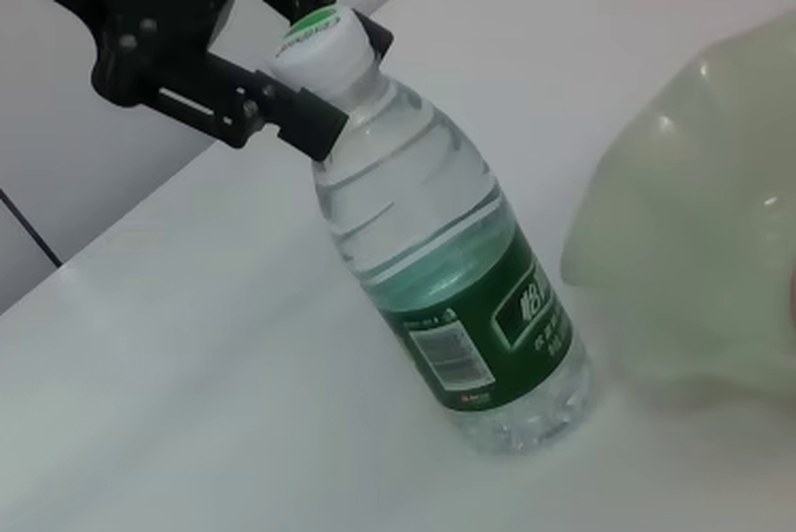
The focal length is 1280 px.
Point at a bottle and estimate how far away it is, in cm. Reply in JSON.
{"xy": [420, 221], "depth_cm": 43.4}
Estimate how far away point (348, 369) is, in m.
0.595
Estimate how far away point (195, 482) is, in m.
0.598
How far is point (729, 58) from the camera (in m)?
0.500
